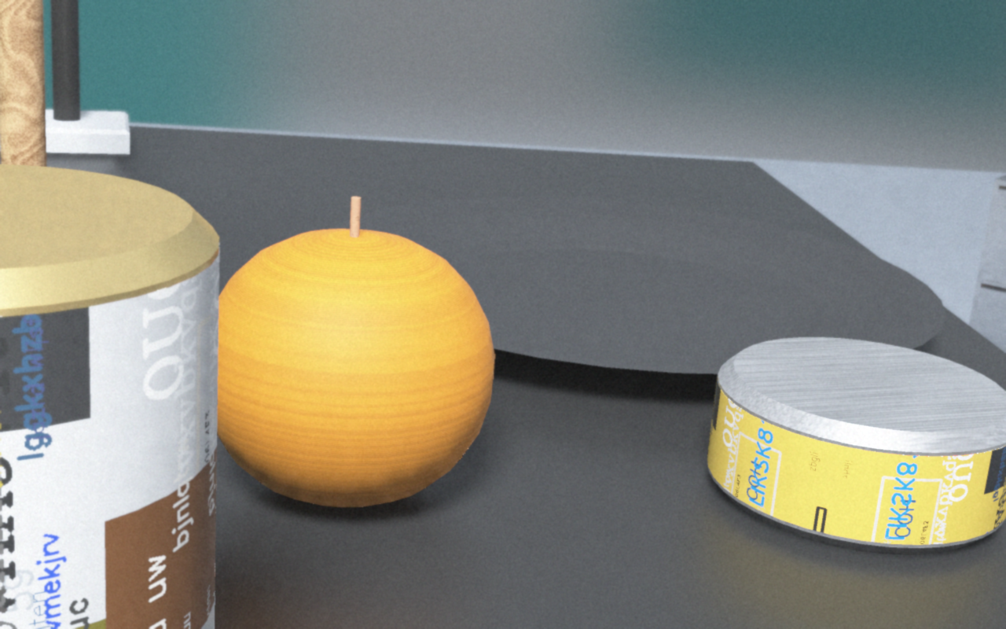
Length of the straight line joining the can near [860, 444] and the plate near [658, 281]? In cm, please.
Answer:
Approximately 24.6 centimeters.
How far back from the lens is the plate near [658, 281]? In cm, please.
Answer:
Approximately 59.6 centimeters.
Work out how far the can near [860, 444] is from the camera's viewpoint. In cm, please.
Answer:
Approximately 35.5 centimeters.
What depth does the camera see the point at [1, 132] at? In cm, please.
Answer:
Approximately 37.9 centimeters.
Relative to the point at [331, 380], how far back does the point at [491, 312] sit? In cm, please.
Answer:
Approximately 20.3 centimeters.
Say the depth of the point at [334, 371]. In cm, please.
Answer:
Approximately 33.1 centimeters.
